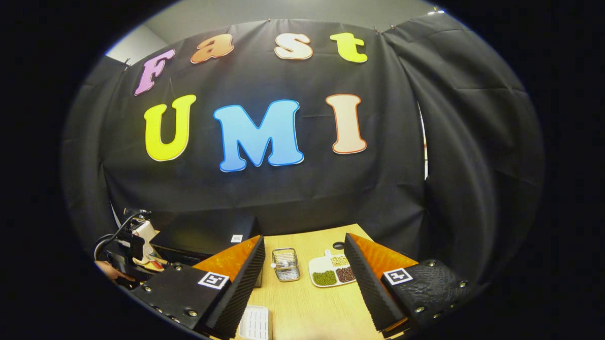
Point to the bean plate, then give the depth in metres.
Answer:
(332, 273), 0.389 metres

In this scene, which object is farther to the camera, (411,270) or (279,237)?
(279,237)

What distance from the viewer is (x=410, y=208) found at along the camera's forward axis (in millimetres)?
679

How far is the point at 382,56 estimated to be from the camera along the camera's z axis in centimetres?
60.9

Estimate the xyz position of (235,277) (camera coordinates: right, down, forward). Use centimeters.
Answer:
(-3.9, 7.2, 7.0)

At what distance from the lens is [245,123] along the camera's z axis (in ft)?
1.879

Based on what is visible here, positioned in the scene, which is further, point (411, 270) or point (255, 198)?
point (255, 198)

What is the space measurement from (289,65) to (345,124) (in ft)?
1.267

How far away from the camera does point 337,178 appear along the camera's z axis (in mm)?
657

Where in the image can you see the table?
(309, 308)

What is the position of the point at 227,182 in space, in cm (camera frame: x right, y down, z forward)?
(-29.2, 5.5, 58.9)

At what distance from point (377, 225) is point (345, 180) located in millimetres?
319

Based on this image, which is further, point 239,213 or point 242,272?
point 239,213

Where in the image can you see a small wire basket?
[285, 264]

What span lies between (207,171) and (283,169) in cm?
31.1

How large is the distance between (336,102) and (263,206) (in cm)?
56.6

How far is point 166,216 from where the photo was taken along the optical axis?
0.524 metres

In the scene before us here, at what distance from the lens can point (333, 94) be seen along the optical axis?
613 mm

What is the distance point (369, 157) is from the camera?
66.7 centimetres

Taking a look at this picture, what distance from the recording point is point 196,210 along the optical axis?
57.2 centimetres
